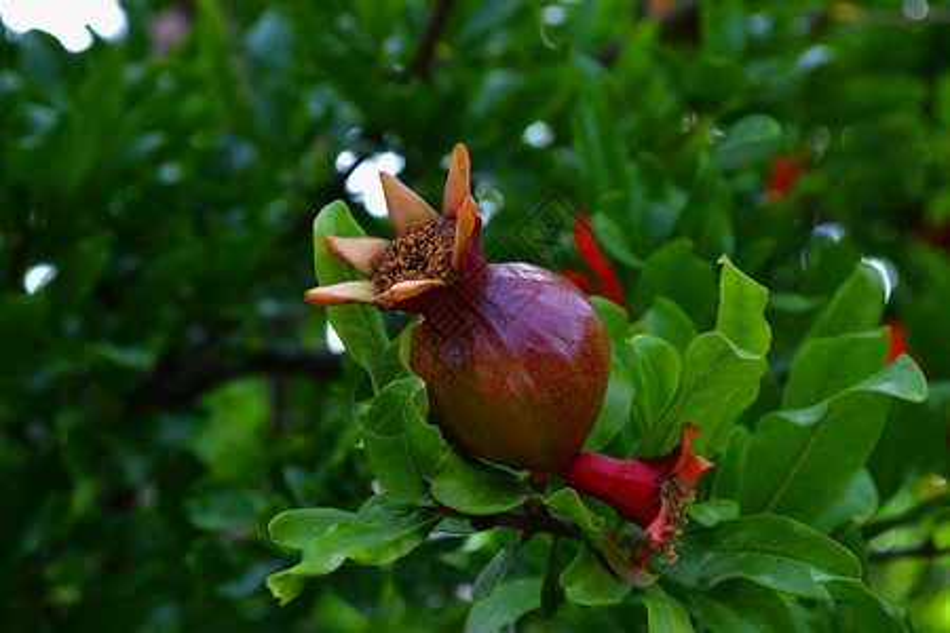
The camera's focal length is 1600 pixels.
Prompt: Nearer to camera: the pomegranate crown, or the point at (x=805, y=480)?
Response: the pomegranate crown

Prompt: need distance the green leaf located at (x=763, y=555) to the pomegranate crown located at (x=410, y=245)
Answer in inches.
Response: approximately 4.2 inches

Prompt: How far off is the point at (x=805, y=480) from the point at (x=733, y=528) (inches)?
Response: approximately 1.1 inches

Prompt: Find the real distance, not the image one, between the point at (x=820, y=475) and the point at (x=397, y=522). Answer in inches.
Response: approximately 4.3 inches

Prompt: i need the depth for the green leaf located at (x=763, y=555)
Answer in inches.
Response: approximately 14.1 inches

